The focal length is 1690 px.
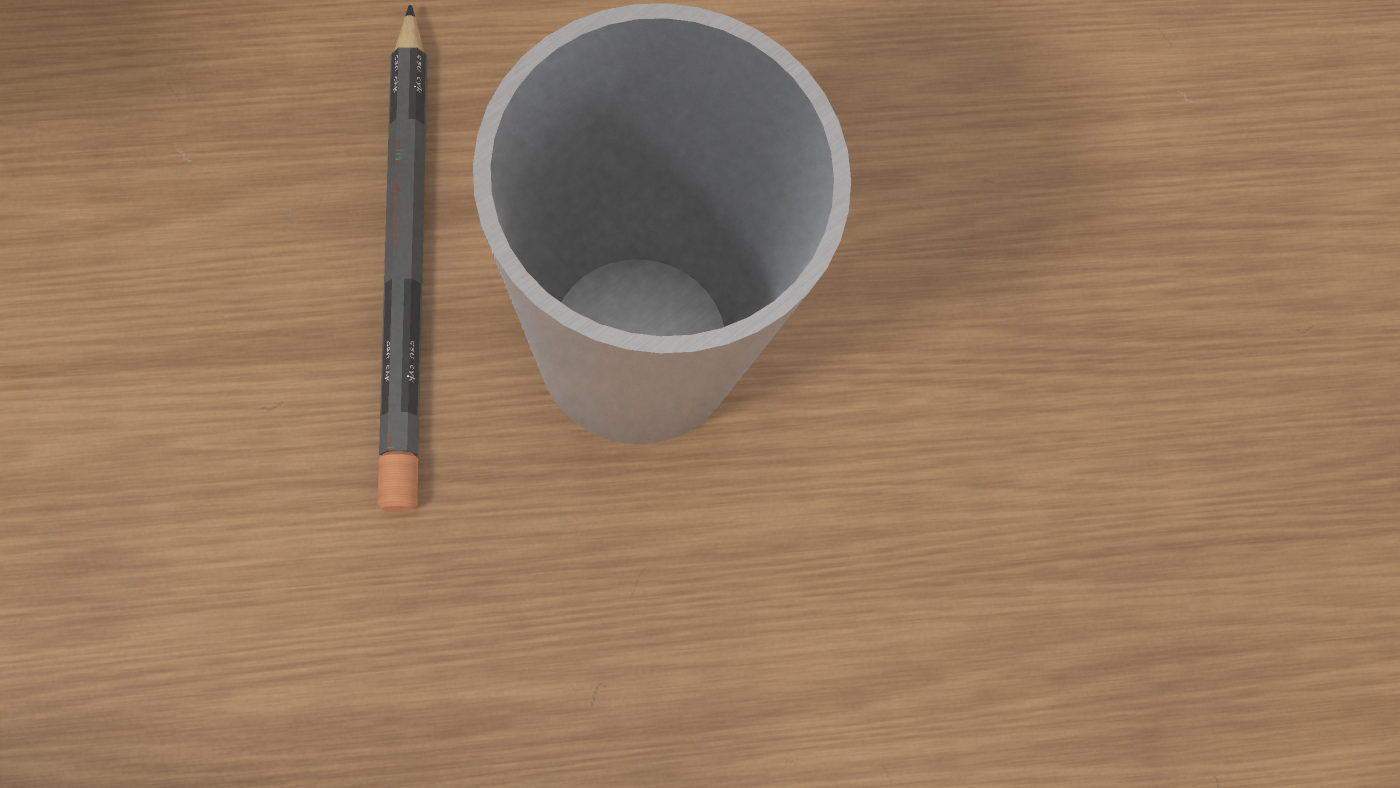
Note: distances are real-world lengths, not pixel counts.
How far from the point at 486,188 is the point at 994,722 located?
16.7cm

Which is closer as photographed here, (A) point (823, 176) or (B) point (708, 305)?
(A) point (823, 176)

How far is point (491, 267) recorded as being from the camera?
0.389 metres

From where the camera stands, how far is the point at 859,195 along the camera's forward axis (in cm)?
40.1

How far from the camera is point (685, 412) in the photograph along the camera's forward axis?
34.7cm

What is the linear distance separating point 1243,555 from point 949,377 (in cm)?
7.7

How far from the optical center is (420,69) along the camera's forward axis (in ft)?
1.294

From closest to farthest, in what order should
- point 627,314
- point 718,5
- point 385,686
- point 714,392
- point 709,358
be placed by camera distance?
1. point 709,358
2. point 714,392
3. point 385,686
4. point 627,314
5. point 718,5

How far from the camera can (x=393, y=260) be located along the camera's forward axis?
379mm

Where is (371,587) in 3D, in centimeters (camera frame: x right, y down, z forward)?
(-7.1, 4.2, 36.6)

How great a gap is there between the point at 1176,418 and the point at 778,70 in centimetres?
14.7

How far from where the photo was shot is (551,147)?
0.324 m

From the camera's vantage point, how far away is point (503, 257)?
0.937 feet

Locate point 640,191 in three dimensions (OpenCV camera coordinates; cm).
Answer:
(-1.3, -4.3, 35.9)

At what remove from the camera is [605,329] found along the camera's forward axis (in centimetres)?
28.3
